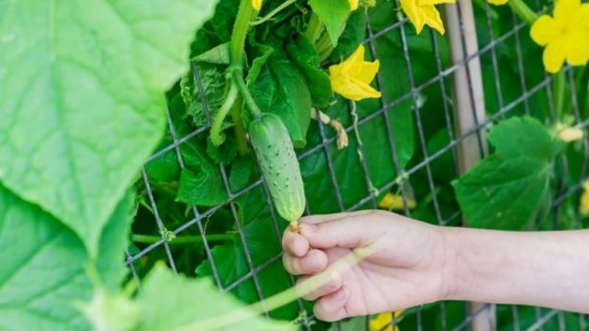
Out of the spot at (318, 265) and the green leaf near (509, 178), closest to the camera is the spot at (318, 265).
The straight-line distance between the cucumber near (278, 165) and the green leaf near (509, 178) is 14.4 inches.
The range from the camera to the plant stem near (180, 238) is 49.7 inches.
